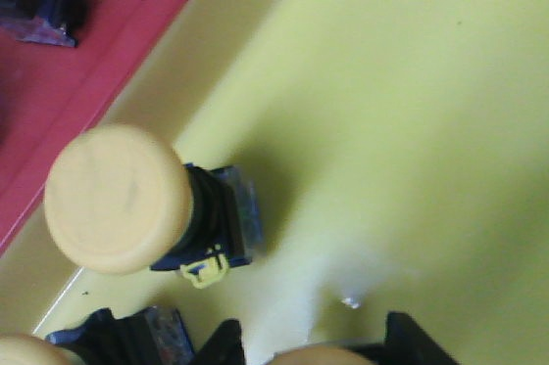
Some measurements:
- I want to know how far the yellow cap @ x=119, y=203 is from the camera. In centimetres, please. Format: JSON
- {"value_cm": 12}
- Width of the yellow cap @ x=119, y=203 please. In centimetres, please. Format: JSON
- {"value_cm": 4}
